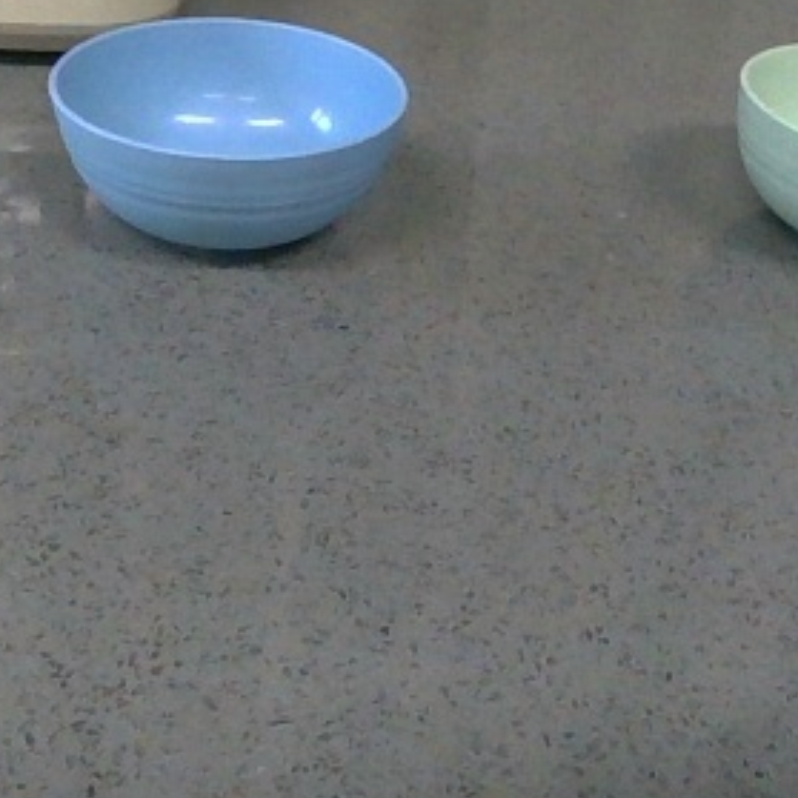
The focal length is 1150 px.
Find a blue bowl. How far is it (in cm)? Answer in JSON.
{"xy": [215, 130], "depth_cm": 48.9}
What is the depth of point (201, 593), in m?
0.29
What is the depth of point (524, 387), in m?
0.36
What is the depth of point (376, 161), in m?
0.40
